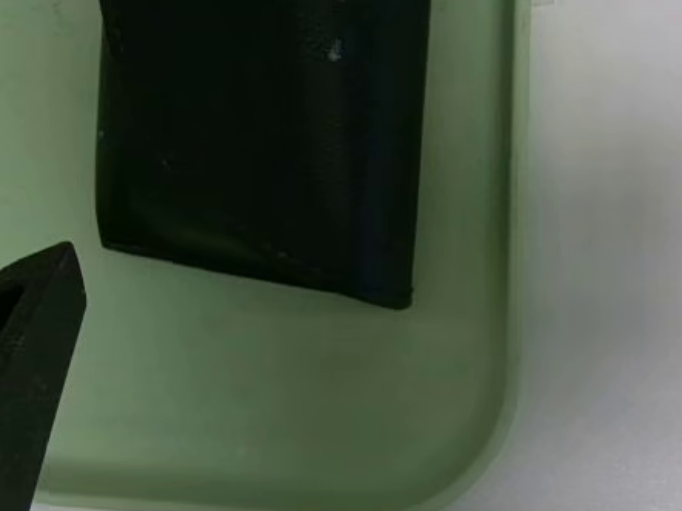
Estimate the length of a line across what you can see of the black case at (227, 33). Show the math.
Actual size: about 6.4 cm
Endpoints: (102, 32), (428, 37)
Size in the image = sqrt((428 - 102)^2 + (37 - 32)^2) = 326 px
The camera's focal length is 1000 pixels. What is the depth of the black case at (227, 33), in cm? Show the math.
Distance from the camera = focal length * actual size / size in the image = 1000 * 6.4 / 326 = 19.6 cm
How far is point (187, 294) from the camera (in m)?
0.227
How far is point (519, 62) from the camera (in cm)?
20.6
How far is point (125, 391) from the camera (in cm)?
23.3
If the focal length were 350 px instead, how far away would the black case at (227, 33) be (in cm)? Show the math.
Distance from the camera = focal length * actual size / size in the image = 350 * 6.4 / 326 = 6.9 cm
